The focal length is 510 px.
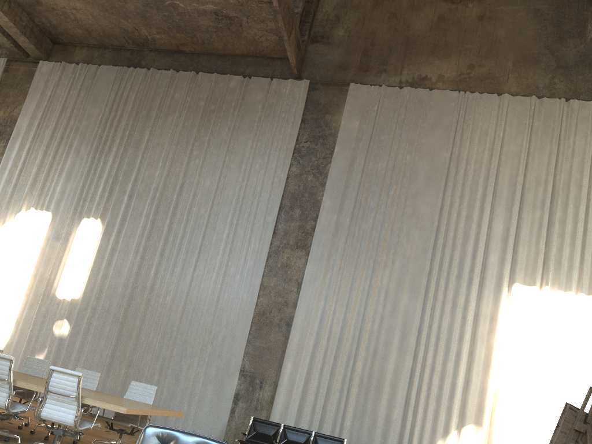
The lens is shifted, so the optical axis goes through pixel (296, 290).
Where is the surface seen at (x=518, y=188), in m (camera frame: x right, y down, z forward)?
(4.61, -2.12, 10.53)

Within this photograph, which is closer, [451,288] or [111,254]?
[451,288]

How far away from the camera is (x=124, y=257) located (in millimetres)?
11854

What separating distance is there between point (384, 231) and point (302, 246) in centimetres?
183

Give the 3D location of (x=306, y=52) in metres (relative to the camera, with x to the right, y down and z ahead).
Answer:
(0.25, -5.88, 12.57)

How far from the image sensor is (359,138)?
1152cm

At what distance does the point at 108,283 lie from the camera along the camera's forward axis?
38.3 feet

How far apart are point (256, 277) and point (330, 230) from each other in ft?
6.24

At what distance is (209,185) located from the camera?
39.1 ft

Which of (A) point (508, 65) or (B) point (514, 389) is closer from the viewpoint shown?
(B) point (514, 389)

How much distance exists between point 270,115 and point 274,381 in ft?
20.6

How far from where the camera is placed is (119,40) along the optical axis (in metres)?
13.4

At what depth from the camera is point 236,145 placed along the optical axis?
12063 millimetres

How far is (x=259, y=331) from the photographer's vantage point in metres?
10.9

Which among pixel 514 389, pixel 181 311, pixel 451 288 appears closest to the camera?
pixel 514 389

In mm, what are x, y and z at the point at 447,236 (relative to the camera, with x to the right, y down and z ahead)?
(3134, -1126, 10492)

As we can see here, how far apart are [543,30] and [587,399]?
37.7ft

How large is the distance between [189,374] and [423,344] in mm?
4895

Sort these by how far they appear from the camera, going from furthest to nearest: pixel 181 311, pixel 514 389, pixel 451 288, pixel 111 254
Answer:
pixel 111 254 → pixel 181 311 → pixel 451 288 → pixel 514 389

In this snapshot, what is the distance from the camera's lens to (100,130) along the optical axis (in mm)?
12865

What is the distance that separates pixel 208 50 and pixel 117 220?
498cm

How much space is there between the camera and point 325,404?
33.1ft

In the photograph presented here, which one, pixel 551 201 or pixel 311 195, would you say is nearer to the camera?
pixel 551 201
